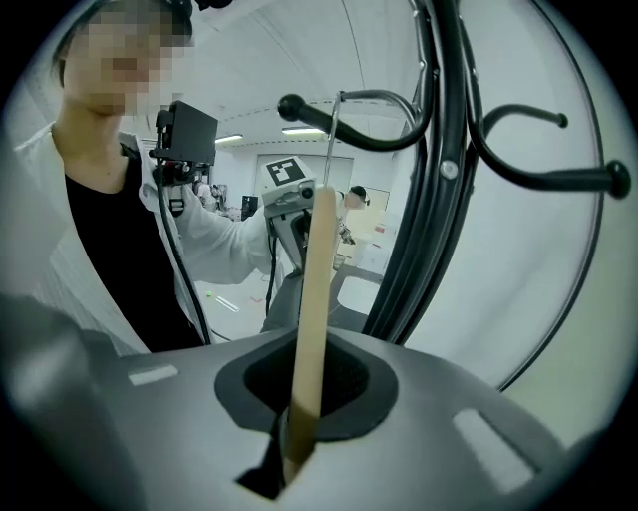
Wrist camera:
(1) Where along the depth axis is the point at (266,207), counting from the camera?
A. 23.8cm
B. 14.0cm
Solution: A. 23.8cm
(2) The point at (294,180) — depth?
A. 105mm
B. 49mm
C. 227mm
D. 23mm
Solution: C. 227mm
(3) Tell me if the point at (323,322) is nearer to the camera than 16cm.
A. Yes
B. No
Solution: A. Yes
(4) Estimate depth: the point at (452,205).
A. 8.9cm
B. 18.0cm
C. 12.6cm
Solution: A. 8.9cm
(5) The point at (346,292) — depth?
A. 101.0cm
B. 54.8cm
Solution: A. 101.0cm
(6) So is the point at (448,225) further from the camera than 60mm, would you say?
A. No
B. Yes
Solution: B. Yes
